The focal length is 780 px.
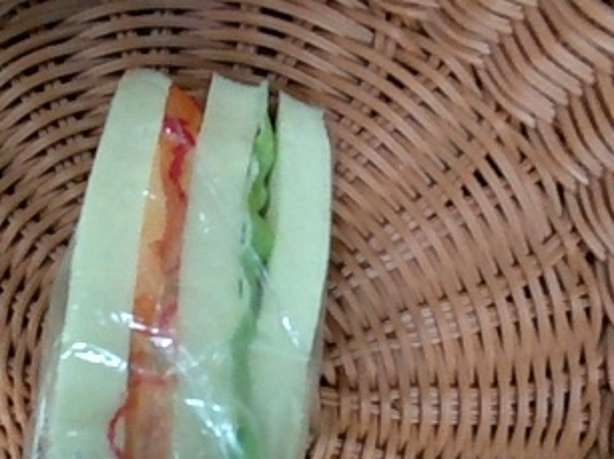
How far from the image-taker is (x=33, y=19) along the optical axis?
0.639 ft

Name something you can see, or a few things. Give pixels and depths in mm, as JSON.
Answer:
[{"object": "basket floor", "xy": [584, 173], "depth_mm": 183}, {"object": "sandwich", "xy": [193, 377], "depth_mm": 138}]

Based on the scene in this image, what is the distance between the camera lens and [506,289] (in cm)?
19.7

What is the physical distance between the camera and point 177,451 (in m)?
0.132

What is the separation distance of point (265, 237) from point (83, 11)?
0.082 meters

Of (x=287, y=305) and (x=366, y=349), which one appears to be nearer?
(x=287, y=305)

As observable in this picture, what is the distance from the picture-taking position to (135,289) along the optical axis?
0.144m

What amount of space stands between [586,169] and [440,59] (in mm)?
43

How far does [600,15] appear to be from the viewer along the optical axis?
0.150 metres

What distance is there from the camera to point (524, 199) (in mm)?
193

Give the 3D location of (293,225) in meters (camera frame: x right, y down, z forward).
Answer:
(-0.003, -0.001, 0.159)

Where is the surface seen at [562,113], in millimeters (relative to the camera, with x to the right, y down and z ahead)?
(57, -26, 177)

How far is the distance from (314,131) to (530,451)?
104 mm

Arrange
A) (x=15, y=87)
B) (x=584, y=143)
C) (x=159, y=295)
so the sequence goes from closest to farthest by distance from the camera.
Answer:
(x=159, y=295)
(x=584, y=143)
(x=15, y=87)

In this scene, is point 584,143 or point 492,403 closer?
point 584,143

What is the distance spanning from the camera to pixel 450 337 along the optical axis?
20.0 centimetres

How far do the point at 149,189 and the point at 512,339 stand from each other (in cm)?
10.2

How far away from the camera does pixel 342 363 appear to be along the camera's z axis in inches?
7.99
